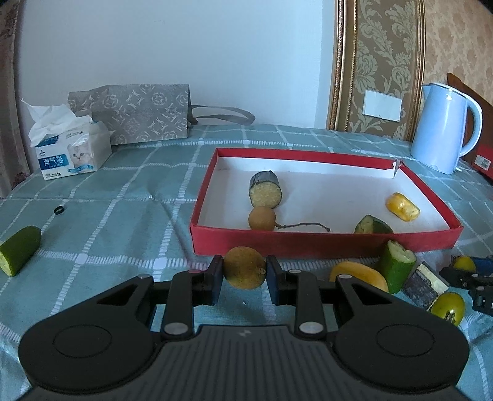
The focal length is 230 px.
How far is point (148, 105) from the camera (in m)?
0.423
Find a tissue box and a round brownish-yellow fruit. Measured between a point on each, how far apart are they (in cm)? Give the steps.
Tissue box: at (79, 150), depth ~ 31.0 cm
Round brownish-yellow fruit: at (243, 266), depth ~ 13.6 cm
Offset in the image plane ~ 30.7 cm
Depth offset = 31.0 - 13.6 = 17.4 cm
Total distance = sqrt(offset in the image plane**2 + depth offset**2) = sqrt(30.7**2 + 17.4**2) = 35.3 cm
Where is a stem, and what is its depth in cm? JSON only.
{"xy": [298, 223], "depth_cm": 24.2}
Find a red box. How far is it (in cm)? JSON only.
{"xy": [209, 240], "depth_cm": 18.8}
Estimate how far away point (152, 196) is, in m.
0.280
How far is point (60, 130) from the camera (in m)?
0.294
